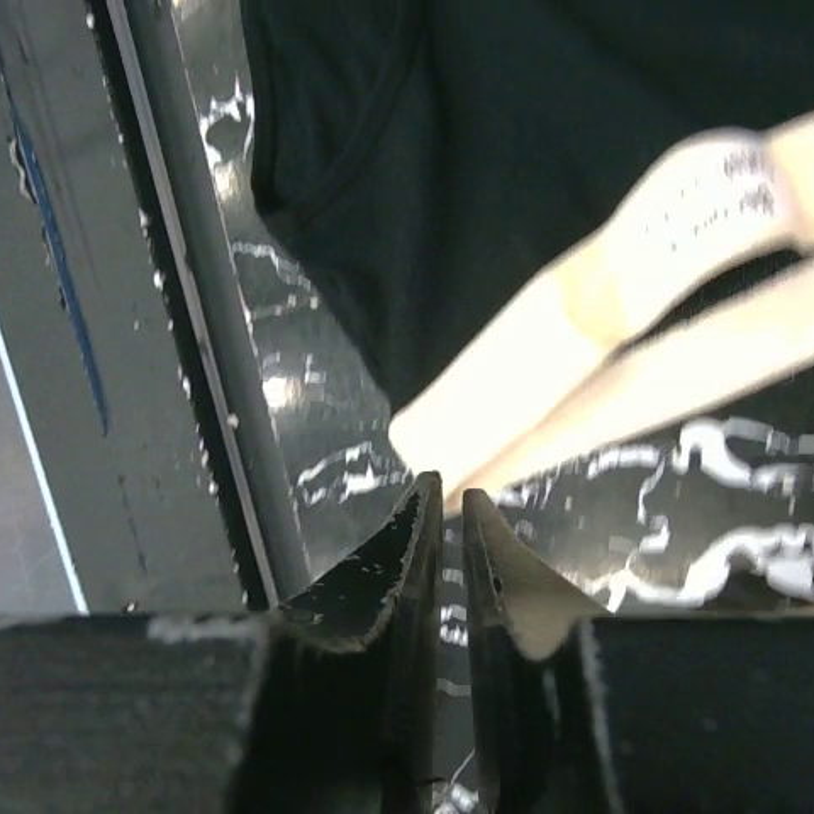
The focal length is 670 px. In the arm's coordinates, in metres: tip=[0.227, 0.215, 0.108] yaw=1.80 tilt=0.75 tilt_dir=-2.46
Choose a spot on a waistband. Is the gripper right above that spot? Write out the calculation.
Waistband: at (691, 221)
Where the gripper would land: (550, 417)
Gap right in the image ≈ 0.044 m
Gap up in the image ≈ 0.065 m
Image right, in the arm's axes = (cos(yaw), sin(yaw)) = (cos(1.80), sin(1.80)) = (-0.227, 0.974)
Image up, in the arm's axes = (-sin(yaw), cos(yaw)) = (-0.974, -0.227)
Move = gap right × image right + gap up × image up = 0.044 × (-0.227, 0.974) + 0.065 × (-0.974, -0.227) = (-0.073, 0.028) m
Target = tip + move = (0.227, 0.215) + (-0.073, 0.028) = (0.154, 0.243) m
Distance to move = √((-0.073)² + 0.028²) = 0.078 m
Lined up (within 0.02 m)? 0.078 ≥ 0.02, so no
